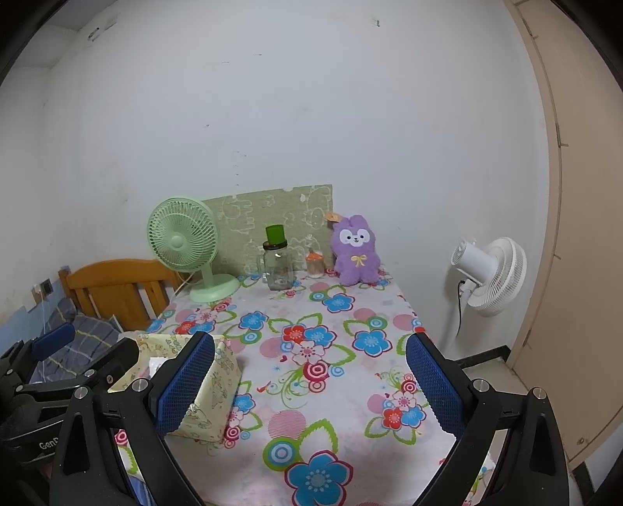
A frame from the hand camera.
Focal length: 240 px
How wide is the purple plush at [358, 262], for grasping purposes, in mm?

About 119 mm.

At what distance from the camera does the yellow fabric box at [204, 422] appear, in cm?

About 23.8 cm.

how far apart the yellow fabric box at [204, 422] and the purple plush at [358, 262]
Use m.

About 0.555 m.

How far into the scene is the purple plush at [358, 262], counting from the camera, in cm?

About 67.4 cm.

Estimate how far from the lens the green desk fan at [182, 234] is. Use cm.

About 55.0 cm.

